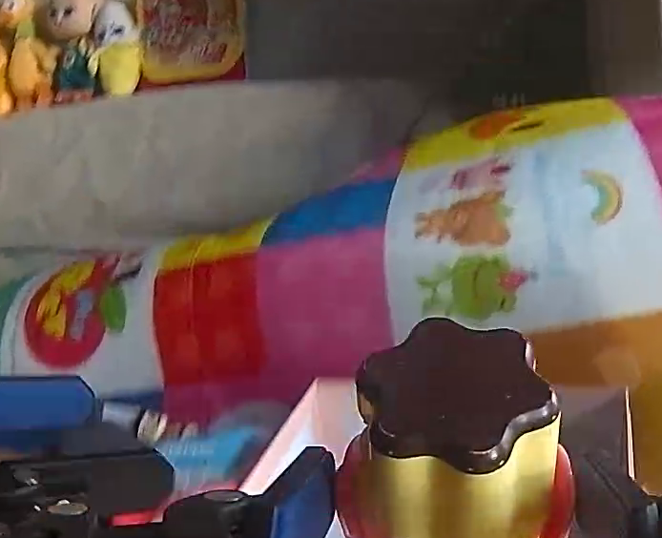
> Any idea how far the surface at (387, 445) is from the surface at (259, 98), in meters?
1.134 m
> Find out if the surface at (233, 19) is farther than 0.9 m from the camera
yes
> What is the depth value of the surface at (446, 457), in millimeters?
109 mm
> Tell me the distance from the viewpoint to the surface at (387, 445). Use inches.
4.5 in
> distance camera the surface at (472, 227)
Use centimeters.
49.6 cm
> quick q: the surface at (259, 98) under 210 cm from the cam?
yes
